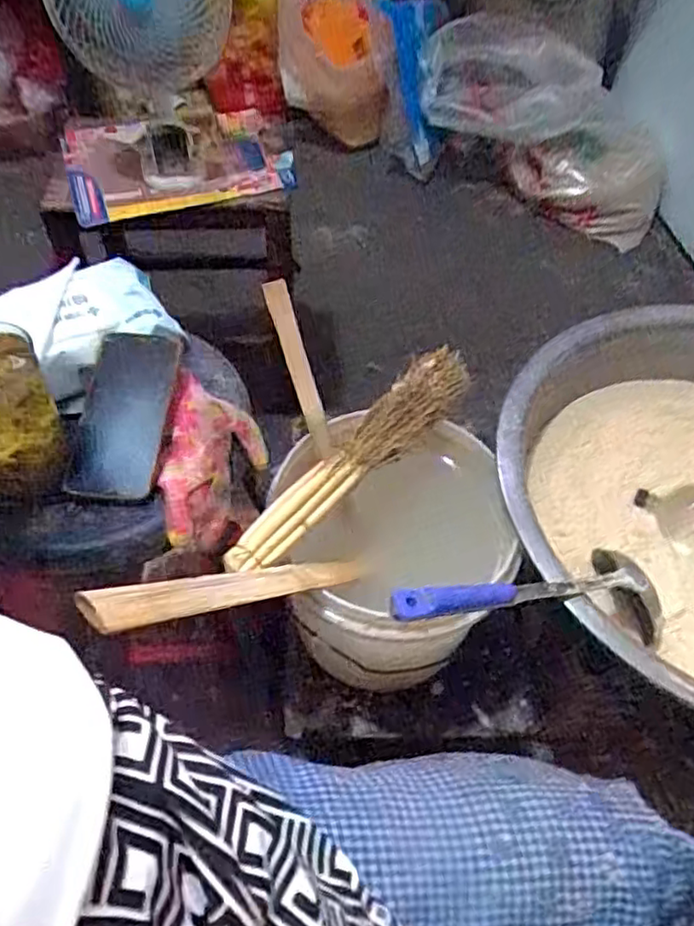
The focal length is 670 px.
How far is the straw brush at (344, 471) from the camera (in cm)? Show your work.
Edge pixels: (240, 573), (461, 354)
Real span across the view: about 30.8 cm
Apparent span = sqrt((461 - 240)^2 + (573 - 354)^2) = 311 px
Depth = focal length * real span / apparent span = 670 * 30.8 / 311 = 66.4 cm
